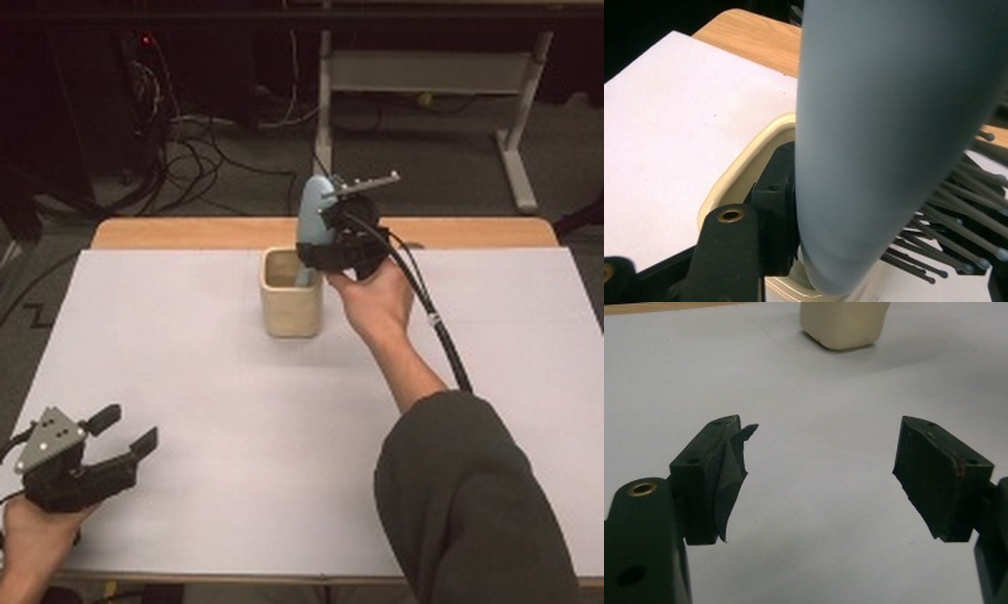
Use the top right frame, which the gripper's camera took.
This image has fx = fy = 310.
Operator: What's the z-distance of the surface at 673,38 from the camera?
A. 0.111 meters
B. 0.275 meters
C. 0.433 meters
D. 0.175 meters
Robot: C.
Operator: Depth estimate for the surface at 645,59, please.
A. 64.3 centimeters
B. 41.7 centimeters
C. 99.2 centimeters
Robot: B.
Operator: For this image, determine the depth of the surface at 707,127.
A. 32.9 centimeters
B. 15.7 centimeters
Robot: A.
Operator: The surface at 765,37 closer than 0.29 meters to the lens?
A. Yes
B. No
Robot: B.
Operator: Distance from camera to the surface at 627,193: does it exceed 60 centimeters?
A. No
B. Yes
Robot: A.
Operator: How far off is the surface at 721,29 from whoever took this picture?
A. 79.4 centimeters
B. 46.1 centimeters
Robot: B.
